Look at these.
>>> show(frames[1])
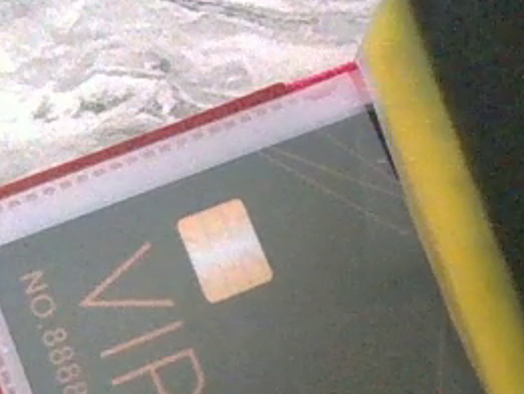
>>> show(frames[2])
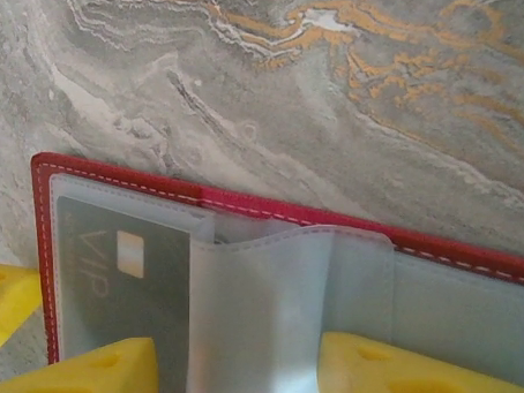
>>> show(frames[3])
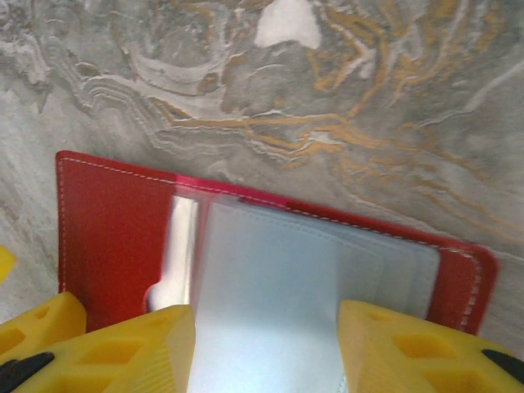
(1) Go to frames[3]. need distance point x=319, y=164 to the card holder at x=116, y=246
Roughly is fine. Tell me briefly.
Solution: Straight-line distance, point x=319, y=164 to the card holder at x=116, y=246: 0.09 meters.
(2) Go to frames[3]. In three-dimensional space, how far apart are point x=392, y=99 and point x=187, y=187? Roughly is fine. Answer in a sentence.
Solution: The distance of point x=392, y=99 from point x=187, y=187 is about 0.07 meters.
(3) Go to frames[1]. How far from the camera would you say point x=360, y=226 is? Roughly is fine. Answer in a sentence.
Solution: Seen from the camera, point x=360, y=226 lies at a depth of 0.10 meters.
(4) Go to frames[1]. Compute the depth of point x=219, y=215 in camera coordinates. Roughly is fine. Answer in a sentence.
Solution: The camera sees point x=219, y=215 at a depth of 0.10 meters.
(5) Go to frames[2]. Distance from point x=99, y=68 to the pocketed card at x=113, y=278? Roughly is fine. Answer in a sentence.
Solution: A string stretched from the pocketed card at x=113, y=278 to point x=99, y=68 would measure 0.06 meters.
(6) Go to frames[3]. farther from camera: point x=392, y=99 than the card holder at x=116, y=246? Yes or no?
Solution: no
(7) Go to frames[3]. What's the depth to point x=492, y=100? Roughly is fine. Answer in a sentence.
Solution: Measured from the camera, point x=492, y=100 is 0.08 meters away.
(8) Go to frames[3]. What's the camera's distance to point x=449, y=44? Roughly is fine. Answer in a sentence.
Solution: Point x=449, y=44 sits 0.08 meters from the camera.
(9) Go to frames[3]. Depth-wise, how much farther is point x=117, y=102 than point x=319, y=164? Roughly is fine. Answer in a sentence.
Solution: The front-to-back separation from point x=319, y=164 back to point x=117, y=102 is 0.04 meters.
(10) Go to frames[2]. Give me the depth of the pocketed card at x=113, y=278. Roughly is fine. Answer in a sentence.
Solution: The z-distance from the camera to the pocketed card at x=113, y=278 is 0.12 meters.
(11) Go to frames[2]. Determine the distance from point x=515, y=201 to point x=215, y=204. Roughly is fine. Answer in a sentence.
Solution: The distance separating point x=515, y=201 and point x=215, y=204 is roughly 0.06 meters.
